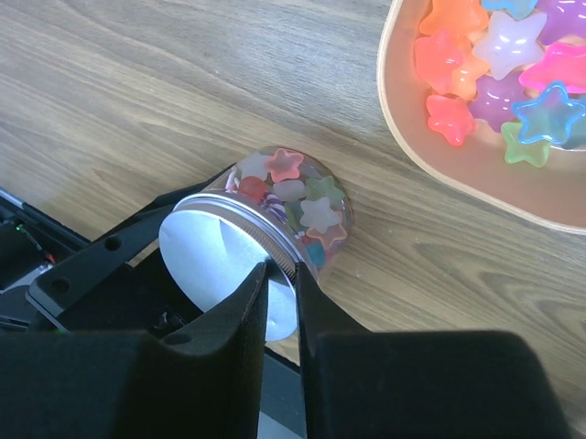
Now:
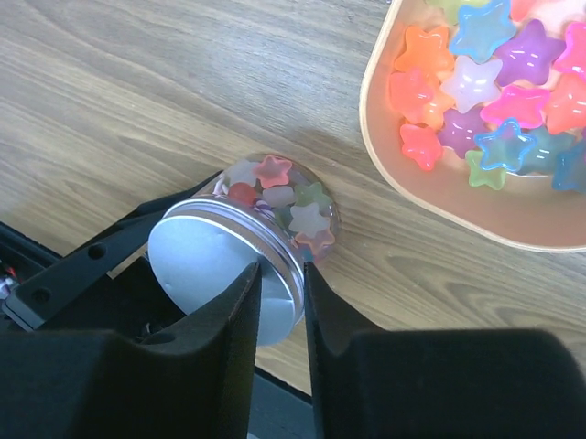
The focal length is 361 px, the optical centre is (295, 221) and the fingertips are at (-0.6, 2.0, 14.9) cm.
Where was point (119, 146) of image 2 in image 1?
[140, 133]
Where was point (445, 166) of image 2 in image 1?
[477, 142]
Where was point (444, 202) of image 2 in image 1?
[476, 181]
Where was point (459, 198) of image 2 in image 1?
[494, 176]
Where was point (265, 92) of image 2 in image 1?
[282, 69]
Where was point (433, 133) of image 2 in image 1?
[464, 105]
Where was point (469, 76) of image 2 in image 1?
[506, 35]
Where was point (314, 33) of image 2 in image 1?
[331, 1]
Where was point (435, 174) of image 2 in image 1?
[465, 150]
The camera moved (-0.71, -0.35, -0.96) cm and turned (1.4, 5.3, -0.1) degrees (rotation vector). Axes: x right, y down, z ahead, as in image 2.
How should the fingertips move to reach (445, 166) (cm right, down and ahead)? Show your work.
Same point in image 1: (477, 142)
Lens distortion: small
With the camera's turn undone = (477, 142) rotated by (-1.4, -5.3, 0.1) degrees = (436, 154)
Parallax in y = 154 − 166 = -12 px
Pixels from centre = 154 − 221 = -67 px
Depth = (focal length × move down − pixels from centre × move ahead) ÷ parallax = (361 × (-0.35) − (-67) × (-0.96)) ÷ (-12) = (-126.35 − 64.32) ÷ (-12) = -190.67 ÷ (-12) = 15.9 cm
Right of the camera = (x − centre x) × depth ÷ focal length = (445 − 295) × 15.9 ÷ 361 = 6.6 cm
Down from the camera = (y − centre y) × depth ÷ focal length = (166 − 221) × 15.9 ÷ 361 = -2.4 cm
Offset = (right, down, depth) − fingertips = (6.6, -2.4, 15.9) − (-0.6, 2.0, 14.9) = (7.2, -4.4, 1.0) cm
Would the fingertips close on that exact spot? no
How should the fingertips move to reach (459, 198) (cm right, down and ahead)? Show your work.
Same point in image 1: (494, 176)
Lens distortion: small
With the camera's turn undone = (494, 176) rotated by (-1.4, -5.3, 0.1) degrees = (452, 187)
Parallax in y = 187 − 198 = -11 px
Pixels from centre = 187 − 221 = -34 px
Depth = (focal length × move down − pixels from centre × move ahead) ÷ parallax = (361 × (-0.35) − (-34) × (-0.96)) ÷ (-11) = (-126.35 − 32.64) ÷ (-11) = -158.99 ÷ (-11) = 14.5 cm
Right of the camera = (x − centre x) × depth ÷ focal length = (459 − 295) × 14.5 ÷ 361 = 6.6 cm
Down from the camera = (y − centre y) × depth ÷ focal length = (198 − 221) × 14.5 ÷ 361 = -0.9 cm
Offset = (right, down, depth) − fingertips = (6.6, -0.9, 14.5) − (-0.6, 2.0, 14.9) = (7.2, -2.9, -0.4) cm
Would the fingertips close on that exact spot? no
